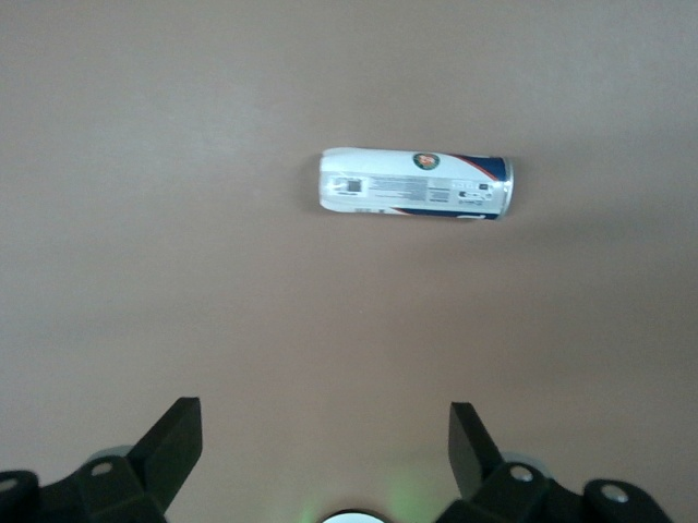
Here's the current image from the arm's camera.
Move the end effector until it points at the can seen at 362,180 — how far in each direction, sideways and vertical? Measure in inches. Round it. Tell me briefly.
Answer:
Translate 1 in right and 5 in up.
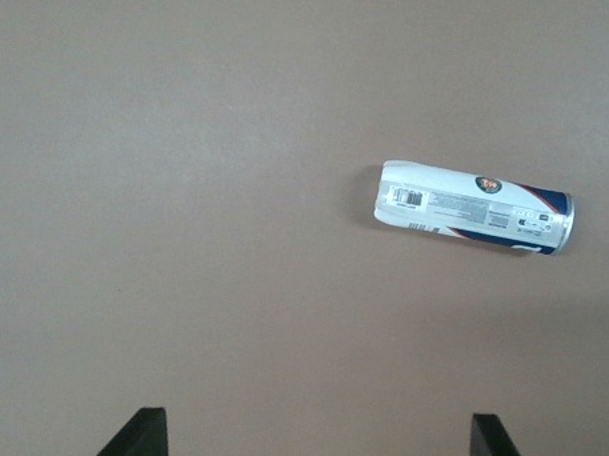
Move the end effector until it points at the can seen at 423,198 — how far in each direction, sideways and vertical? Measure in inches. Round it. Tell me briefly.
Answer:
Translate 3 in right and 3 in up.
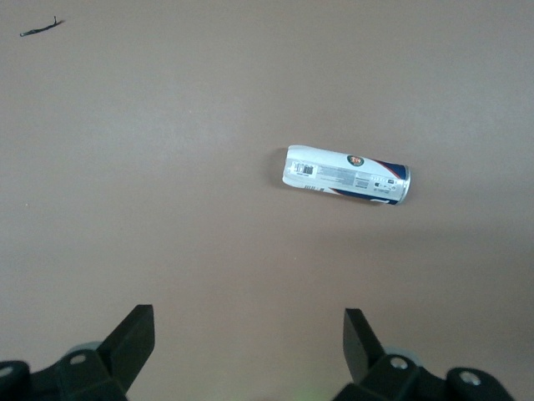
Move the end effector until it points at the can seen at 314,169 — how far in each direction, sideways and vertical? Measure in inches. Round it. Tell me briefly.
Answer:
Translate 3 in right and 3 in up.
